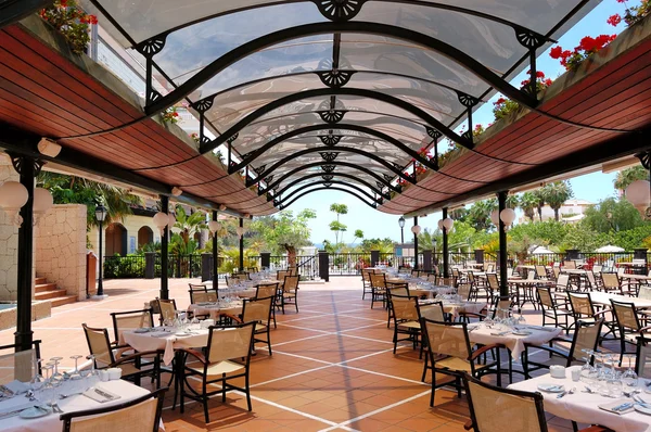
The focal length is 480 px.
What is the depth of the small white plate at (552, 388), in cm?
323.0
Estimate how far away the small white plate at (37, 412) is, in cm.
283.2
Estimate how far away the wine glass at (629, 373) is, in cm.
329.2
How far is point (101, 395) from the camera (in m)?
3.207
